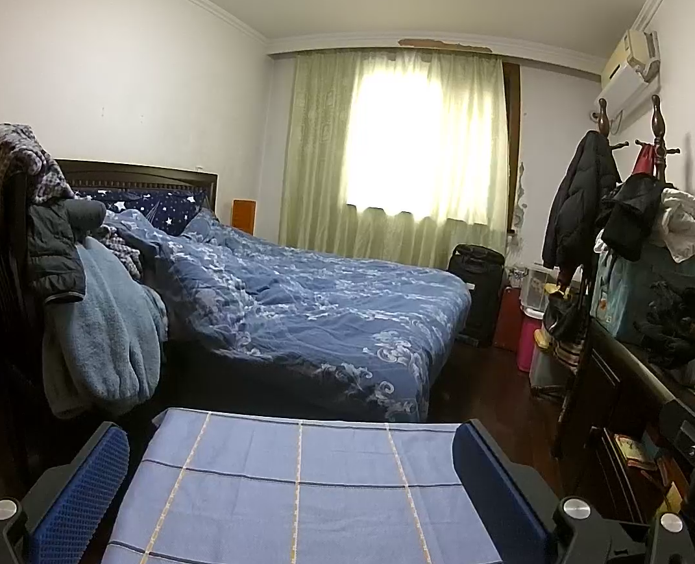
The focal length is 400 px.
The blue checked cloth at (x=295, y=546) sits 37.5 centimeters from the camera.
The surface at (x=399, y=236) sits 343.5 centimeters from the camera.
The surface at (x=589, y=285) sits 173.0 centimeters from the camera.
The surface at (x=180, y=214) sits 240.5 centimeters from the camera.
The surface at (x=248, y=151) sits 357.0 centimeters from the camera.
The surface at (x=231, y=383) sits 88.9 centimeters from the camera.
